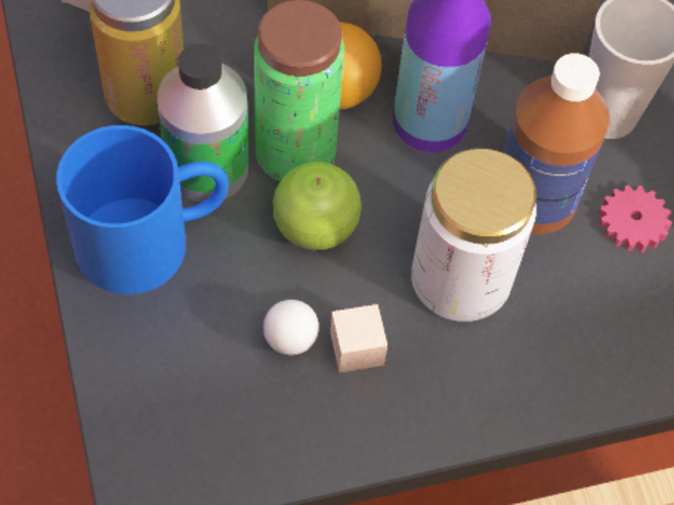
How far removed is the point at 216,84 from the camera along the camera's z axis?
0.95m

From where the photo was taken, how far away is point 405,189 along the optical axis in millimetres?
1055

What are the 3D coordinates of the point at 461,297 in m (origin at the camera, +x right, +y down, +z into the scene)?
(0.089, 0.032, 0.962)

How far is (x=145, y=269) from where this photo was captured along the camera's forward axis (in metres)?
0.97

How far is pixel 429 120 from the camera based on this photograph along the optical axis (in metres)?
1.04

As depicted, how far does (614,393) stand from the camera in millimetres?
977

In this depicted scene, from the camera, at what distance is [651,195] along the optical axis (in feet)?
3.45

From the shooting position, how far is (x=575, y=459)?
1.71 metres

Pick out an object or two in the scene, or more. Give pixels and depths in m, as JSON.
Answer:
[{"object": "mug", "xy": [126, 192], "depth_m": 1.027}, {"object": "jar", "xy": [473, 234], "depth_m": 0.892}, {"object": "block", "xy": [358, 338], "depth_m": 0.952}, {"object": "bottle", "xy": [206, 118], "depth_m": 0.955}]

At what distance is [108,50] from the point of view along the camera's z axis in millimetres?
994

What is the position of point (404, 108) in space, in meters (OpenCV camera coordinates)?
(0.052, -0.111, 1.045)
